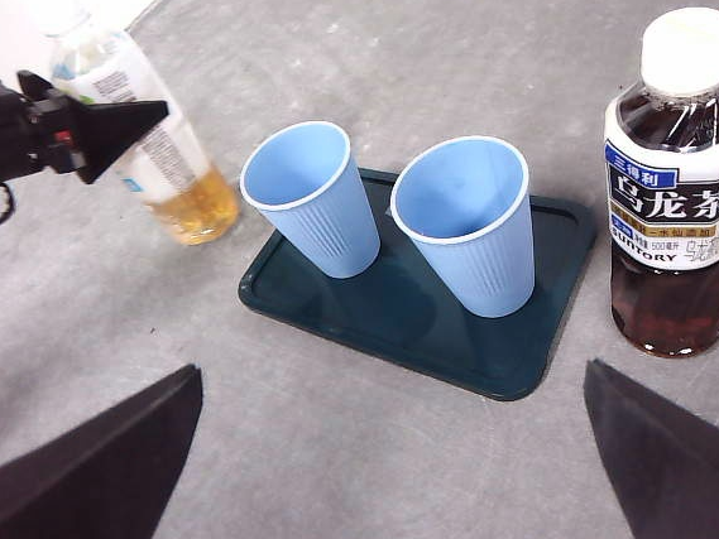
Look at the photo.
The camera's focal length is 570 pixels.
Which half of the photo should I crop off to remove the bottle located at (684, 131), right or left? Answer: Right.
If the bottle located at (684, 131) were nudged away from the picture's centre line, which way would it travel, right or left? Answer: Right.
